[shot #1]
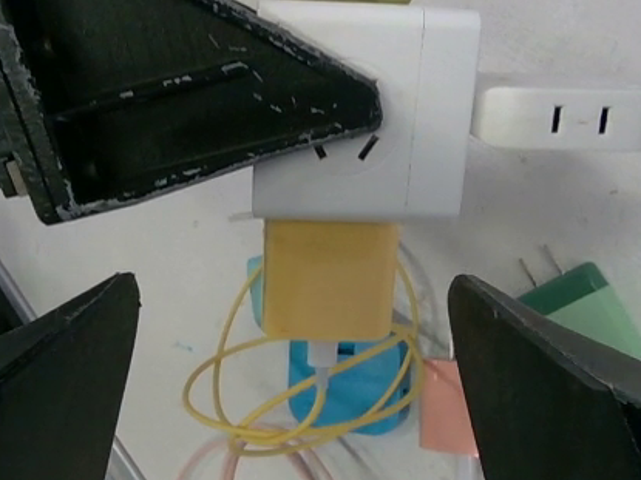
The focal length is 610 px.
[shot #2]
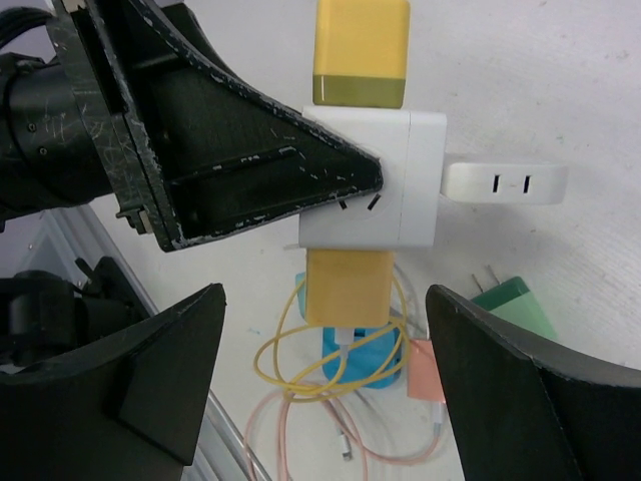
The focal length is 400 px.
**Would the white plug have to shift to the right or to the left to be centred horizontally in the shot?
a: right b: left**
b

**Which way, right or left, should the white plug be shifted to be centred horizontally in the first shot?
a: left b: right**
a

